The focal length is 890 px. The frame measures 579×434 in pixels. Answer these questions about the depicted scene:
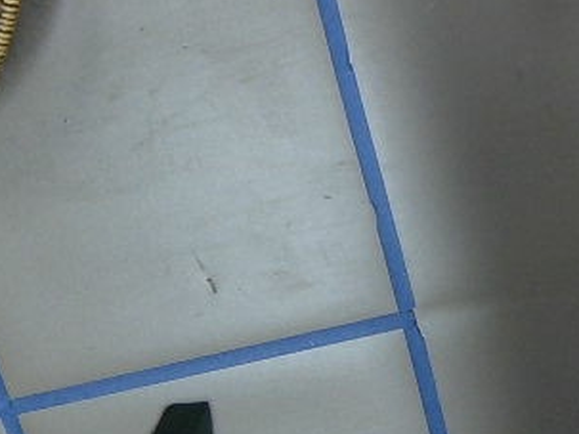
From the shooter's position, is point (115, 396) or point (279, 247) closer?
point (279, 247)

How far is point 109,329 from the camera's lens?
0.509m

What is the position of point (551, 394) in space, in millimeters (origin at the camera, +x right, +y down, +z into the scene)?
(145, 99, 488)

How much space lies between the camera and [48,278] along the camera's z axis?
1.654 feet

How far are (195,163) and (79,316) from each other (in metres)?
0.111

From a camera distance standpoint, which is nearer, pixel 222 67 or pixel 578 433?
pixel 222 67

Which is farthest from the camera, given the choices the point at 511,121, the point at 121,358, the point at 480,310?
the point at 121,358

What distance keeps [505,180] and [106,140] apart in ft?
0.688

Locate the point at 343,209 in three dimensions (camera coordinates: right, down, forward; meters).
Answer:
(0.028, -0.004, 0.470)

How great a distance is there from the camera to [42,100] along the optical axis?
1.552 feet

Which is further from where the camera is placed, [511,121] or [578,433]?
[578,433]

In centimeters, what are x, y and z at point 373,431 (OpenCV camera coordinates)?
(4.8, 12.0, 50.8)

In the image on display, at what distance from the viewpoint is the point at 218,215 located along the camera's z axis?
480mm

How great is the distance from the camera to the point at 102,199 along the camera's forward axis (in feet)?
1.594

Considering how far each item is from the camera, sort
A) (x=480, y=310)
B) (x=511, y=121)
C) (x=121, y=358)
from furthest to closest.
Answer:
(x=121, y=358)
(x=480, y=310)
(x=511, y=121)

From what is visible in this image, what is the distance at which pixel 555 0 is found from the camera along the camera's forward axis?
422 millimetres

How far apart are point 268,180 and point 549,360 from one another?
0.182 m

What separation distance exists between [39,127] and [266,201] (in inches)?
4.88

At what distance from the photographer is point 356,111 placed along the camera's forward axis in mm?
453

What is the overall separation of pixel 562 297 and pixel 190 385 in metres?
0.212

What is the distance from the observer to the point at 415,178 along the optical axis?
1.509 ft

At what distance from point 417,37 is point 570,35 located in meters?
0.077

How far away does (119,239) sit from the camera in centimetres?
49.2
